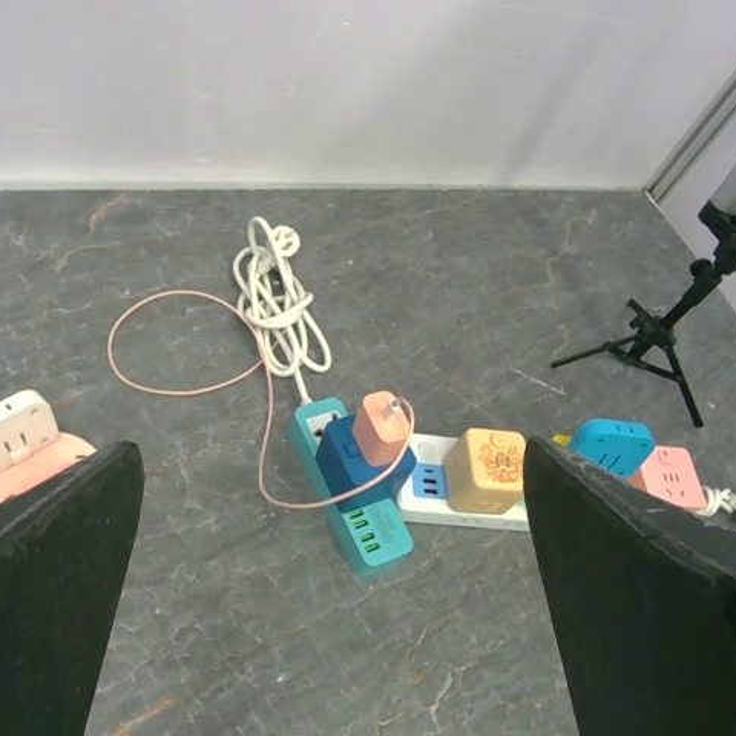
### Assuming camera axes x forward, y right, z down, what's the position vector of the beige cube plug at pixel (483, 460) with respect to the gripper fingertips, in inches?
(15.8, 4.8, 2.2)

